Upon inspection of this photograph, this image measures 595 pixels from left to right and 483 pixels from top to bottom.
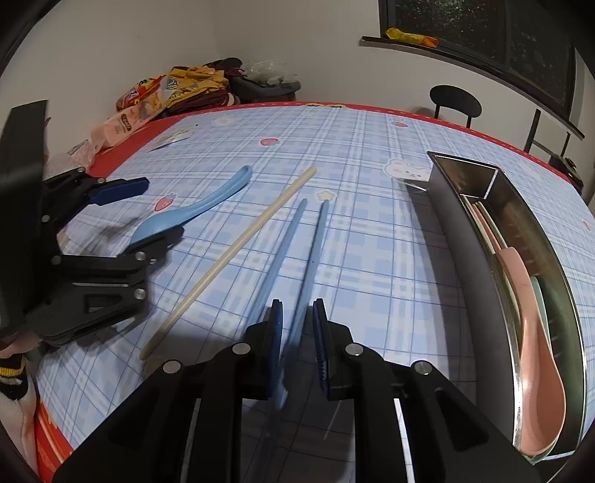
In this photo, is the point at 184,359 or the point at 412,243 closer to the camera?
the point at 184,359

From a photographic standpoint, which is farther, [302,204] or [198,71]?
[198,71]

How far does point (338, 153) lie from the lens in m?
0.254

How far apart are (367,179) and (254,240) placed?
12.8 cm

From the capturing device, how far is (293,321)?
12.9cm

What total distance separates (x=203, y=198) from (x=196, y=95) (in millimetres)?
646

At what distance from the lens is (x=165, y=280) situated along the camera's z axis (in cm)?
15.4

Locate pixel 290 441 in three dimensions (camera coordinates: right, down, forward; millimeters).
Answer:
(-3, 98, 84)

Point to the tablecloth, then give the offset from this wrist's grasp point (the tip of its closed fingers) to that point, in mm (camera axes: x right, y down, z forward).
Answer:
(372, 156), offset (89, -144, 117)

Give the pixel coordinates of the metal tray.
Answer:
[494,230]

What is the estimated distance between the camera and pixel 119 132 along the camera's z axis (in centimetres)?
45.7

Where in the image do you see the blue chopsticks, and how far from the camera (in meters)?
[314, 254], 0.160 meters

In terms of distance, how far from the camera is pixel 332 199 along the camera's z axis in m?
0.198

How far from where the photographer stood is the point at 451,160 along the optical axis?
0.168 m

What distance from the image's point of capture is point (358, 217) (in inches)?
7.11

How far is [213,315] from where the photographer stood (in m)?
0.134

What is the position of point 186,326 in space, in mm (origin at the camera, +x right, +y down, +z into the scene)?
(-71, 51, 130)

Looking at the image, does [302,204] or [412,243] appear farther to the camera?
[302,204]

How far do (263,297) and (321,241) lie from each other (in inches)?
2.32

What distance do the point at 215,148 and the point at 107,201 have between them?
0.194 metres
